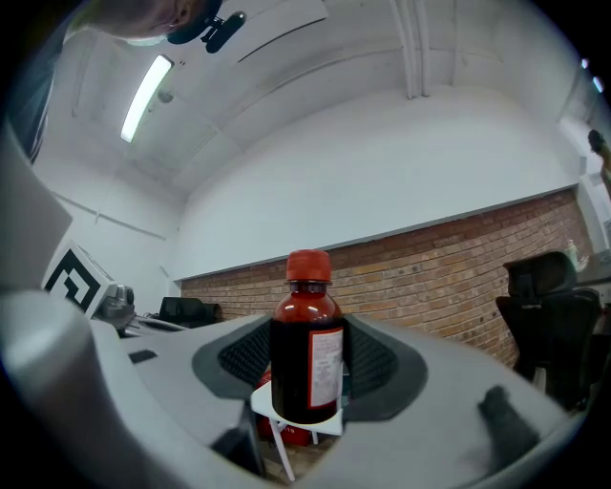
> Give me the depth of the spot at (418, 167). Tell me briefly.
Around 76.0 cm.
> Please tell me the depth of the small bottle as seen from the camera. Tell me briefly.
Looks like 8.1 cm.
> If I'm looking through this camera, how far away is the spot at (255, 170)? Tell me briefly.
It's roughly 147.9 cm from the lens.
